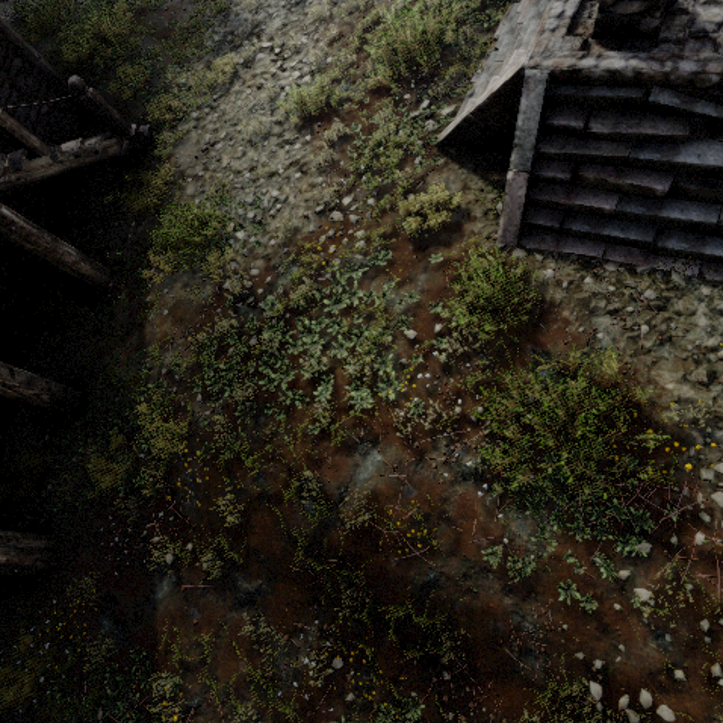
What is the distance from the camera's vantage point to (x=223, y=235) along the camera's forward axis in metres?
8.92

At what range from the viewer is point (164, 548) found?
7.29m

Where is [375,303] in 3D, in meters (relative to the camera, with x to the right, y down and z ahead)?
(0.23, -0.90, 7.26)

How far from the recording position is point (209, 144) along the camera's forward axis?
10042 millimetres

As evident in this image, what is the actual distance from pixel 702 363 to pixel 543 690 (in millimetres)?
3973

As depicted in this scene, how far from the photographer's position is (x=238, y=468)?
23.4 feet

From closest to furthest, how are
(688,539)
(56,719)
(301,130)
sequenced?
(688,539) → (56,719) → (301,130)

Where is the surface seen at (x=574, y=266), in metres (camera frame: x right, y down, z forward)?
(2.88, -1.29, 6.37)

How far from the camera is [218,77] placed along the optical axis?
10.7m

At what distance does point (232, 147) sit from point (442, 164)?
4.60 meters

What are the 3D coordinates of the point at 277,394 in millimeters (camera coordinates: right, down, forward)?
(-1240, 457, 7310)

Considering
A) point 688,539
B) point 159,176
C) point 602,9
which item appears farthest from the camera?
point 159,176

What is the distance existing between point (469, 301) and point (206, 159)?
6.65 metres

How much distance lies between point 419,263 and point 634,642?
519cm

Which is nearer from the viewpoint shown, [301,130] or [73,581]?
[73,581]

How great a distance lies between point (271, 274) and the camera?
322 inches

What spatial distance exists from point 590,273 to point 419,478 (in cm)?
350

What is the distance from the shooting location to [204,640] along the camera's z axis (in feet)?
22.0

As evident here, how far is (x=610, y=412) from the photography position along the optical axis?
5.34m

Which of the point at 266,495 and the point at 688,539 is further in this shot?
the point at 266,495

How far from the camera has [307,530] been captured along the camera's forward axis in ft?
21.0

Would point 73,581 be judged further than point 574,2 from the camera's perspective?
Yes

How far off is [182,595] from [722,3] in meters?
10.2
